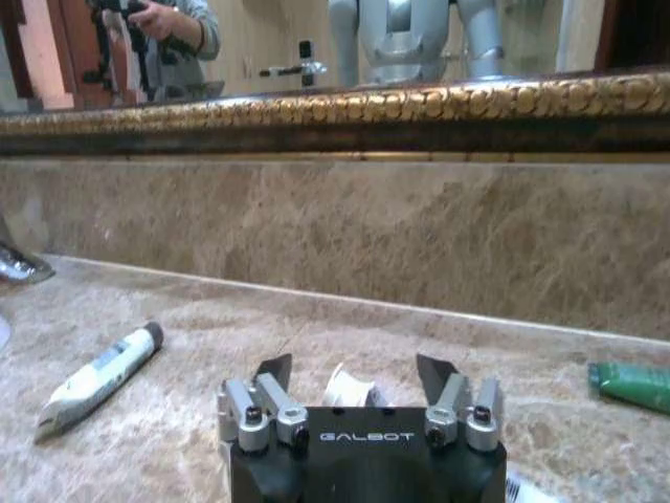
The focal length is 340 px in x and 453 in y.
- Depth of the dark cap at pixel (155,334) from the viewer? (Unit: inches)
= 13.2
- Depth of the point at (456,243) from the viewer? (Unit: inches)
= 14.1
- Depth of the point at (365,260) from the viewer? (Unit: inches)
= 15.5
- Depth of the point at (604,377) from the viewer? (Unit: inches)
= 10.4
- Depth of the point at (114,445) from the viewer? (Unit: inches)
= 9.7
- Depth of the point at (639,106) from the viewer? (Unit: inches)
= 10.8
